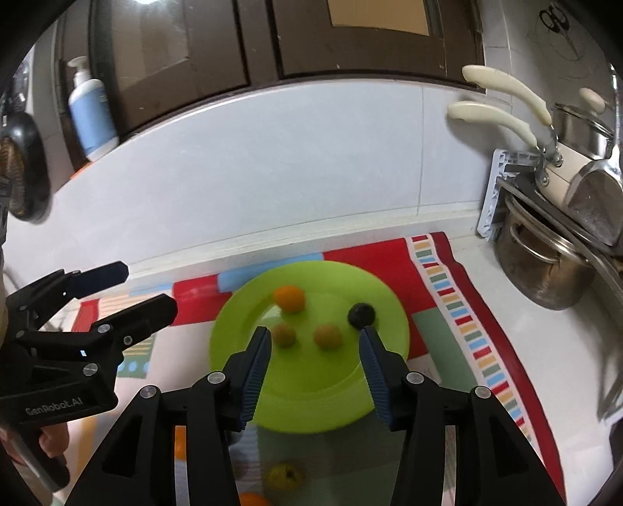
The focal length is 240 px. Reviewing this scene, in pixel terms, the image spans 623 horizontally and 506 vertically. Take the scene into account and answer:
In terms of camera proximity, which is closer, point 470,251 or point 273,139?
point 273,139

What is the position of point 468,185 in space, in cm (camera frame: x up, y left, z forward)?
(13.4, -24.8, 31.5)

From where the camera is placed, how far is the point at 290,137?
25.1 cm

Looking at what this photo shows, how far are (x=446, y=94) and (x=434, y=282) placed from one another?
0.261 m

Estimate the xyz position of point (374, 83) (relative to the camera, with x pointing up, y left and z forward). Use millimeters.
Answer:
(216, -70, 214)

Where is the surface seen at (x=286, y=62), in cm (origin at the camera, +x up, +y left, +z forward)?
(27.3, 3.8, 23.0)

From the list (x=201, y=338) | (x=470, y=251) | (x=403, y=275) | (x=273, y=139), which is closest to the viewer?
(x=273, y=139)

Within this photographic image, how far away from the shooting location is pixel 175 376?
23.4 centimetres

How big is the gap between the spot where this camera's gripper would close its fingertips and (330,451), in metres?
0.131

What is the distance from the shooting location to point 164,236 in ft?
1.004

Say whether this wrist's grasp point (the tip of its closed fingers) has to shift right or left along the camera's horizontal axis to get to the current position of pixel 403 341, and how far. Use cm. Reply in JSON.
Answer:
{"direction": "right", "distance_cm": 8.7}

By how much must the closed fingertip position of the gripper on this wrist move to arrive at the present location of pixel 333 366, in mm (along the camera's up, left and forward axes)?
(-63, -17, 98)

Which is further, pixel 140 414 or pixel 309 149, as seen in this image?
pixel 309 149

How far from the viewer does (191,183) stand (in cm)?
26.5

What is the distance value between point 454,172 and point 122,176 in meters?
0.482

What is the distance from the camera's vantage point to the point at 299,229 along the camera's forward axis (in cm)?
33.2

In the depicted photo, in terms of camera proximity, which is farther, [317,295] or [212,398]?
[317,295]

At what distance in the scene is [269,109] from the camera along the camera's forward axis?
0.737 ft

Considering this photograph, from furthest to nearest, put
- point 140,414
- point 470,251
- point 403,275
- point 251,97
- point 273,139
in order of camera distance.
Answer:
point 470,251, point 403,275, point 273,139, point 251,97, point 140,414

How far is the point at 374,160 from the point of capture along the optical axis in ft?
0.923

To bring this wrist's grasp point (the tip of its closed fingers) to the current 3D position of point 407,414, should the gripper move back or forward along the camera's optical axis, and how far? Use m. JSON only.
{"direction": "back", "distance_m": 0.065}

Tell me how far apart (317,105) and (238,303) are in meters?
0.258

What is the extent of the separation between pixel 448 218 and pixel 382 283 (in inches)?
6.87

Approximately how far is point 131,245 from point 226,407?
365 millimetres

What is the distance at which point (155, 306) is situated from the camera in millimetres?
102

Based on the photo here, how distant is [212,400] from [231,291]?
0.907 feet

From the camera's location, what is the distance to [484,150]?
274 millimetres
